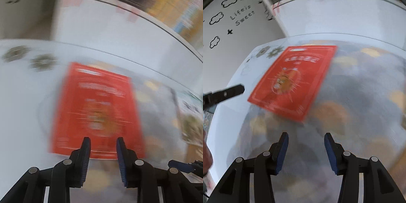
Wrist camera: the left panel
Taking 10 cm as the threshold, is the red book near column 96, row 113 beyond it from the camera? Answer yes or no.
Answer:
yes
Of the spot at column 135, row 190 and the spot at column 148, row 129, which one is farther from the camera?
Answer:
spot at column 148, row 129
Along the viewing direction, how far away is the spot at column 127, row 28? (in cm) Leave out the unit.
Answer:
29.5
